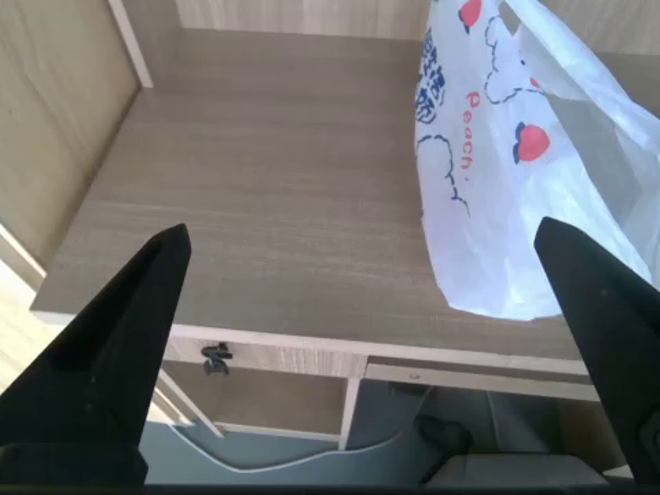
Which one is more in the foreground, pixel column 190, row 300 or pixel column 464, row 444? pixel column 190, row 300
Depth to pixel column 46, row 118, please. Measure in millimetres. 442
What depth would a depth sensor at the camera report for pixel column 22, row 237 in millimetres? 432
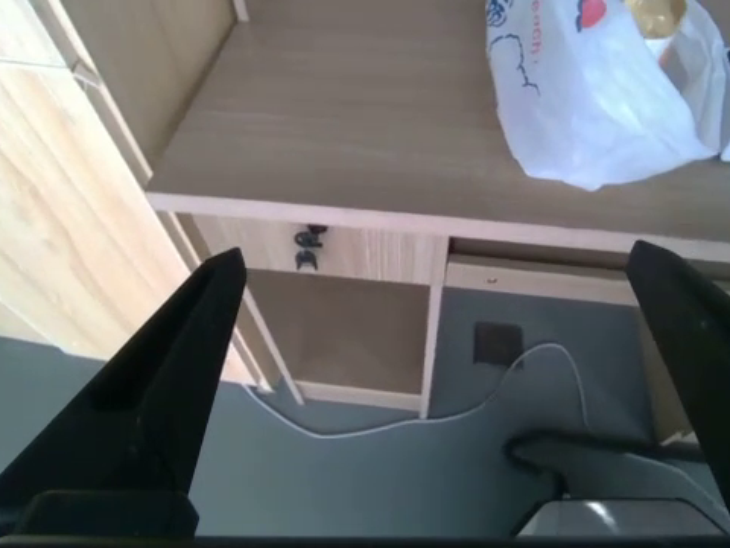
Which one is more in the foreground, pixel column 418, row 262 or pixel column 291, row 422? pixel column 418, row 262
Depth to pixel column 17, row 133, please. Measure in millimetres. 553
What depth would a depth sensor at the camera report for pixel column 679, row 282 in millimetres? 106
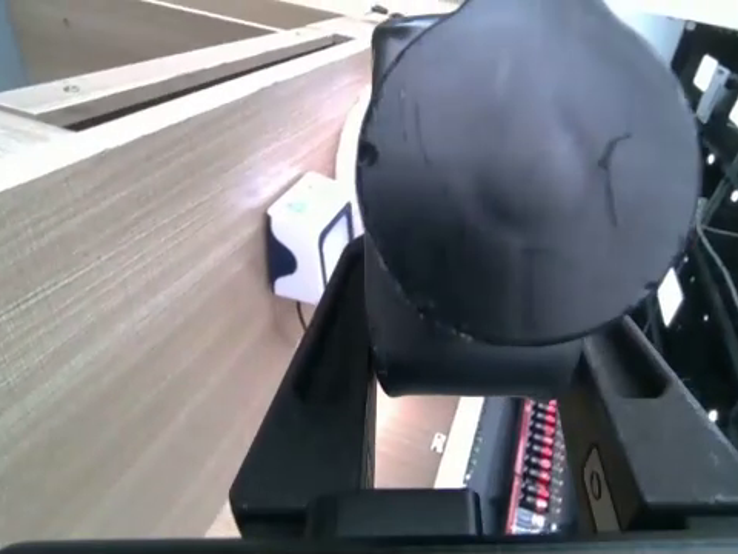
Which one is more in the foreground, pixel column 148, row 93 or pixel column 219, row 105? pixel column 219, row 105
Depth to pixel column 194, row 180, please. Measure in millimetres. 385
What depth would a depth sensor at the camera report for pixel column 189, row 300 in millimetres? 430
